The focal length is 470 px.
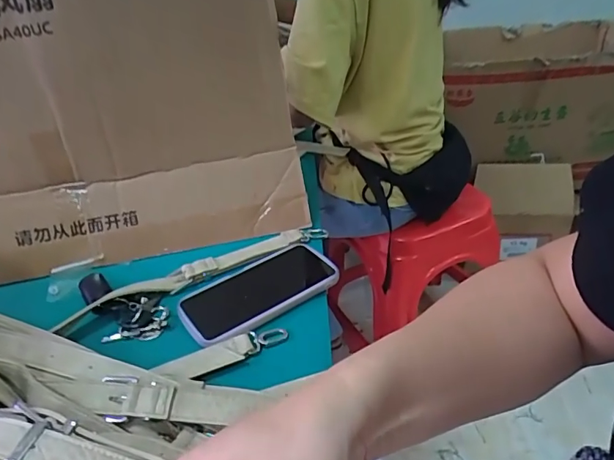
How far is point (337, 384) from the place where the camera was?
0.227 metres

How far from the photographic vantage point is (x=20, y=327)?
44.8 cm

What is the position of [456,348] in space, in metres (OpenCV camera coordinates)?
(0.089, 0.071, 0.284)

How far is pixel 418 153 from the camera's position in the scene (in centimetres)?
92.3

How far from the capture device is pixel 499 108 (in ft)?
4.327

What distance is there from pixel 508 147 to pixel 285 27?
2.388 ft

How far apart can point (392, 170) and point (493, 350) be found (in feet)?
2.185

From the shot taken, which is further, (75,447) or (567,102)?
(567,102)

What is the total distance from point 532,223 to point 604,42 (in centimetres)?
58.3

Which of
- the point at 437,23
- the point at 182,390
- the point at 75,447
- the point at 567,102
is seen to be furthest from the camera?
the point at 567,102

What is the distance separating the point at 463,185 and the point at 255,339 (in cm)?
73.3

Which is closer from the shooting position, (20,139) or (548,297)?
(548,297)

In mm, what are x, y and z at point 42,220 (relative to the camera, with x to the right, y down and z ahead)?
(-333, -12, 596)

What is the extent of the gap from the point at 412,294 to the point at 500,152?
1.965 ft

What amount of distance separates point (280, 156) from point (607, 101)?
3.636ft

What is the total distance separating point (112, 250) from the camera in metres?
0.615

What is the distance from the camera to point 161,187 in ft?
1.992

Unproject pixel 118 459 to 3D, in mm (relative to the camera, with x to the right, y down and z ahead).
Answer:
(-112, 137, 282)

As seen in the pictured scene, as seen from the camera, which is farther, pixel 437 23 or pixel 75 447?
pixel 437 23

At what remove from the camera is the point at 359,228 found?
3.365 ft

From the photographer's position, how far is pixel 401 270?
1.046 metres

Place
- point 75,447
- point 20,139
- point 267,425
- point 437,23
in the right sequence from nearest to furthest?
point 267,425 → point 75,447 → point 20,139 → point 437,23

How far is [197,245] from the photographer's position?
63.0 cm
